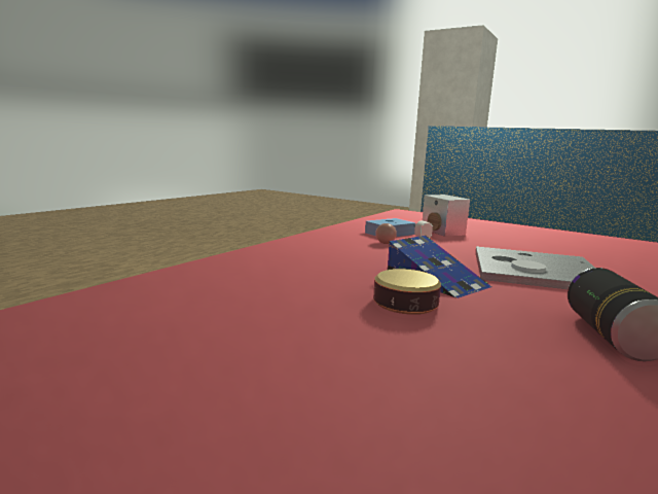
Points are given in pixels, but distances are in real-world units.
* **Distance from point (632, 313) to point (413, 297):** 22 cm
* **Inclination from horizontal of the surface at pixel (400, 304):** 90°
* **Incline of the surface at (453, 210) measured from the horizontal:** 90°
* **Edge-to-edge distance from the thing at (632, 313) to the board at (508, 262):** 11 cm
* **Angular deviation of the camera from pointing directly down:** 76°
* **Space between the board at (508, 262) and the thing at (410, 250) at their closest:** 2 cm
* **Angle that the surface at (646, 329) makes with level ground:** 90°
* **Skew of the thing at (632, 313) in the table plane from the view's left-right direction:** 82°
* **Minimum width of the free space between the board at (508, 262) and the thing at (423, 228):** 12 cm
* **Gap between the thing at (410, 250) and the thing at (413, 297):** 3 cm
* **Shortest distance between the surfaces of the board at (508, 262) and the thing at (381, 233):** 16 cm
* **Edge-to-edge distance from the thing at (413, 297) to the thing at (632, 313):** 16 cm
